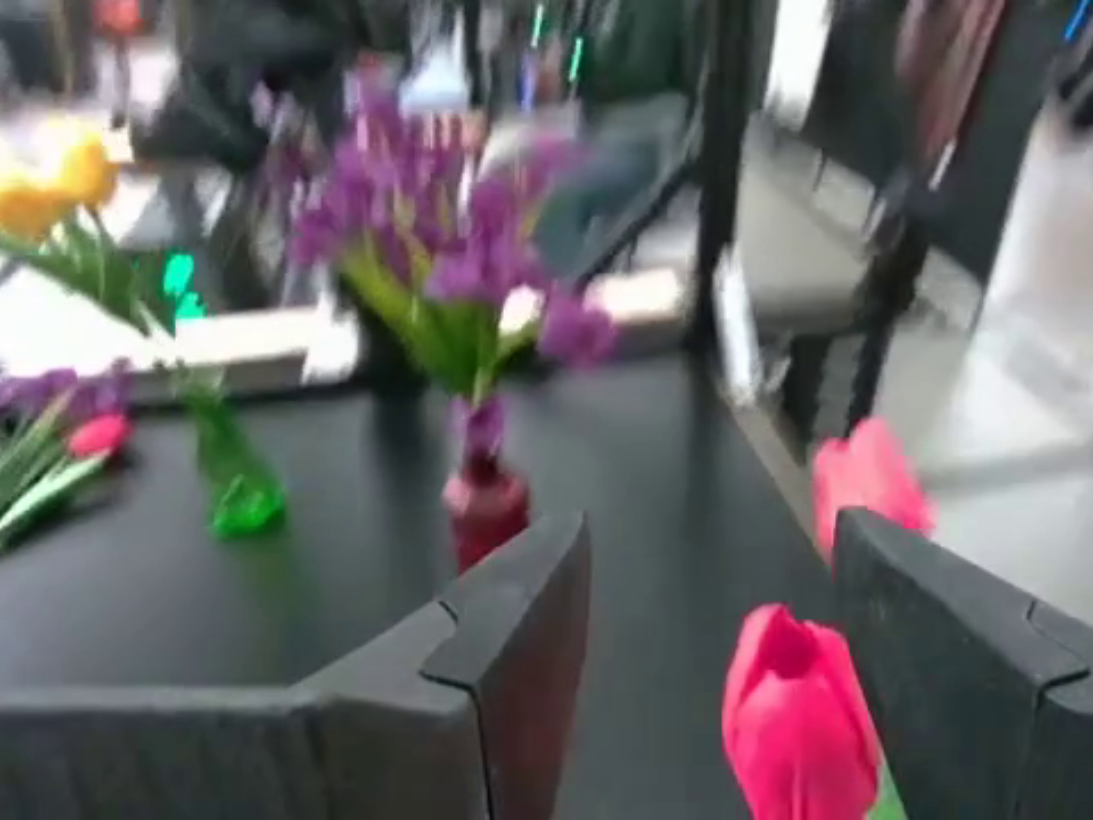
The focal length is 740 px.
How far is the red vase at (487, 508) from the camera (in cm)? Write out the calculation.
True size ≈ 5.6 cm
Edge pixels: (449, 517), (529, 499)
Apparent size = √((529 - 449)² + (517 - 499)²) = 82 px
Depth = focal length · true size / apparent size = 740 · 5.6 / 82 = 50.5 cm
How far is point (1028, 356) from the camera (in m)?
2.724
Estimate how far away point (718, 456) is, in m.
0.702
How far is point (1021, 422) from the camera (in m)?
2.381
